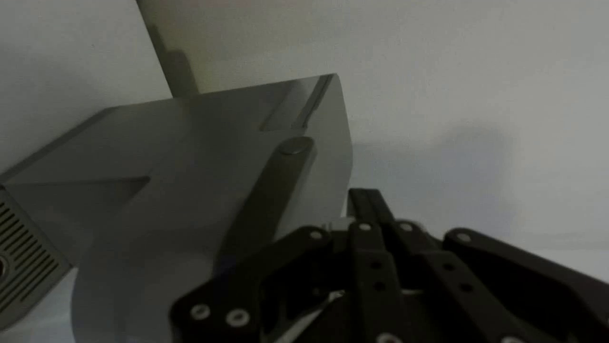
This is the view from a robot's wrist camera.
(1) i need the depth for the surface at (317, 39)
Report lengths in cm.
Solution: Approximately 65.4 centimeters.
(2) Between the surface at (218, 229) and the surface at (406, 32), which is nearer the lens?
Solution: The surface at (218, 229) sits closer.
(3) Tell me the distance from the viewpoint to the surface at (226, 196). Report lengths in cm.
Solution: Maybe 20.8 centimeters.
(4) checking depth order, the surface at (260, 165) or the surface at (301, 66) nearer the camera?
Solution: the surface at (260, 165)
(5) What distance is there between the surface at (317, 39) and the surface at (256, 183) (cm)?
Solution: Approximately 51.2 centimeters.
